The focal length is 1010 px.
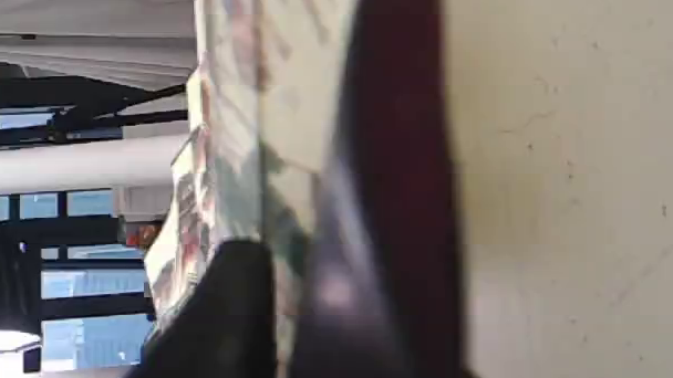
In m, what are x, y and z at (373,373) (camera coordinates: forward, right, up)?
(0.086, 0.003, -0.015)

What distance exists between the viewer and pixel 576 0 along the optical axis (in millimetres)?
219

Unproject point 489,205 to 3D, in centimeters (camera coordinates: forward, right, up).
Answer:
(28.5, 4.3, -0.4)

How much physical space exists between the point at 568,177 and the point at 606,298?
2.9cm

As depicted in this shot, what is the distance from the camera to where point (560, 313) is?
238 mm

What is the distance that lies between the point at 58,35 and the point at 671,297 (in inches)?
116.94

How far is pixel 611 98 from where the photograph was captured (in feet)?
0.673

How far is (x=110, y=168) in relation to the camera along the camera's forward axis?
612 mm

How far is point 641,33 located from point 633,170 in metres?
0.027

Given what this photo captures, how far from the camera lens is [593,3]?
210 mm

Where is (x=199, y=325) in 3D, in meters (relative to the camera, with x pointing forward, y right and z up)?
(0.094, -0.013, -0.013)

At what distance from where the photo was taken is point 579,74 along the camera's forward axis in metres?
0.220

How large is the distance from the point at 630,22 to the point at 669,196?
3.5 centimetres

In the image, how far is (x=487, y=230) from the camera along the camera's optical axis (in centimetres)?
28.9

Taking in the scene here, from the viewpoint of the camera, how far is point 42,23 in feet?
9.225

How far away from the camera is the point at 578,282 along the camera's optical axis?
22.7 centimetres

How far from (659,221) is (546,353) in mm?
69

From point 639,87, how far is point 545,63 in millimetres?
47
